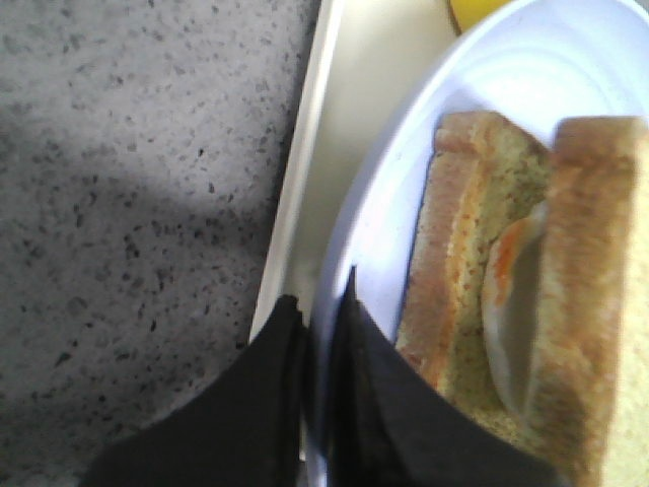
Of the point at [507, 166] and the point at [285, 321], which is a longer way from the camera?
the point at [507, 166]

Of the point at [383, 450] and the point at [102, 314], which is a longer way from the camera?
the point at [102, 314]

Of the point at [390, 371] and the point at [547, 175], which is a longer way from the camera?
the point at [547, 175]

